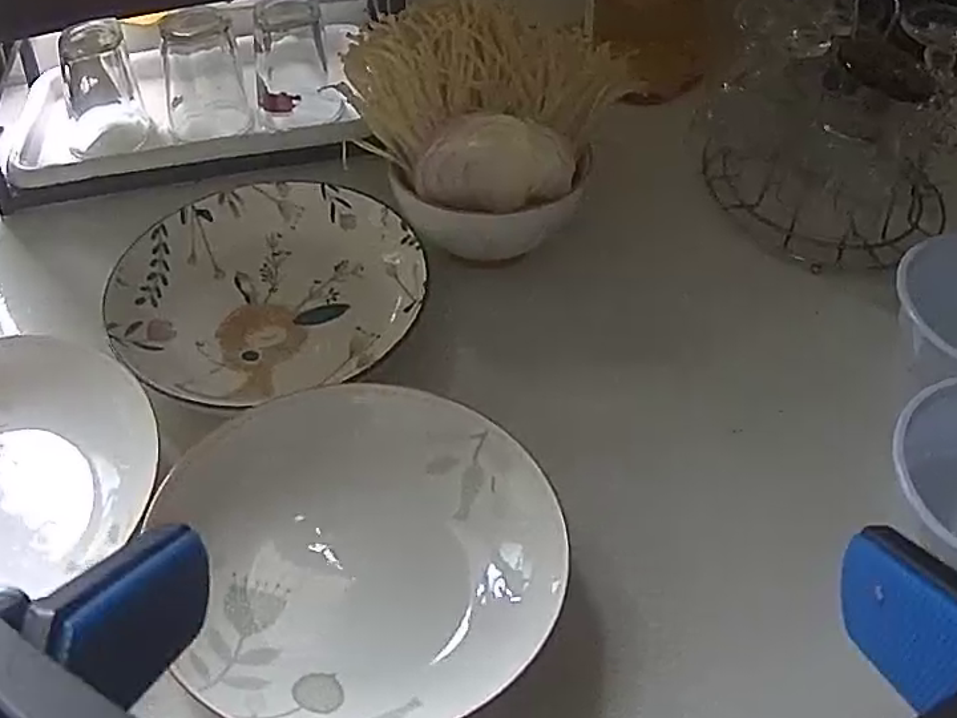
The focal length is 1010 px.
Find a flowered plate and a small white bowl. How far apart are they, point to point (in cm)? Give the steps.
Flowered plate: pixel (259, 294), depth ≈ 56.4 cm
Small white bowl: pixel (488, 241), depth ≈ 54.8 cm
Gap across the image ≈ 13.5 cm
Depth gap = 56.4 - 54.8 = 1.6 cm
Straight-line distance = √(gap across the image² + depth gap²) = √(13.5² + 1.6²) = 13.6 cm
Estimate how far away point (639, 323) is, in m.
0.57
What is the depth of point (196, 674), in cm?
37.6
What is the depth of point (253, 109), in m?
0.68
